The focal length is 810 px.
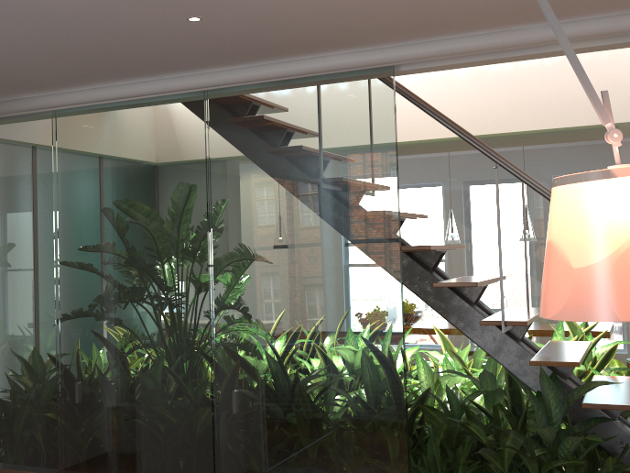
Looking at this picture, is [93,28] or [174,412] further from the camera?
[174,412]

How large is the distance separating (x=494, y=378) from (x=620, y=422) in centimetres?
64

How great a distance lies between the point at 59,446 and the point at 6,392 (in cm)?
45

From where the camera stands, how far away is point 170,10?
2746 millimetres

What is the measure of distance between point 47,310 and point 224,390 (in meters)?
1.13

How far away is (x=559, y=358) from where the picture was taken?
3541 millimetres

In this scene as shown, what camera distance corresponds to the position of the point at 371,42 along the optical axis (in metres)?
3.31

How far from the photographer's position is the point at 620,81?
5.32 m

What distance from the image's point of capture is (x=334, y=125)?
3.56 m

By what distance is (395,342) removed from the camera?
3456 mm

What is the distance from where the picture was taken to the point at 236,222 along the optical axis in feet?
12.3

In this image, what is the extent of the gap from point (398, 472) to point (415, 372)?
1634mm

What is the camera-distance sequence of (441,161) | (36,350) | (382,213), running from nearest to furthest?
(382,213)
(36,350)
(441,161)

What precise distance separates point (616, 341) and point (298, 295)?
2373 mm

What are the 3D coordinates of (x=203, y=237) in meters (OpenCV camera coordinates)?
(-0.52, 0.01, 3.80)

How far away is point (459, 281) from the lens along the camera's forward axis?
3665 mm

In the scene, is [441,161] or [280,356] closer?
[280,356]

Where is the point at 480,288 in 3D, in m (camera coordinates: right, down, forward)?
(0.78, 0.24, 3.90)

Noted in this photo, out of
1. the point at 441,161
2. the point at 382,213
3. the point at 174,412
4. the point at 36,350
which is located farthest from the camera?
the point at 441,161

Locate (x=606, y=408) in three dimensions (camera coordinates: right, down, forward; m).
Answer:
(1.17, 0.69, 3.39)

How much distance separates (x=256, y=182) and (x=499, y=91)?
2.55m

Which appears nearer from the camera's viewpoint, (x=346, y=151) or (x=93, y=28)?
(x=93, y=28)

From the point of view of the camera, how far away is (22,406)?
4245 millimetres
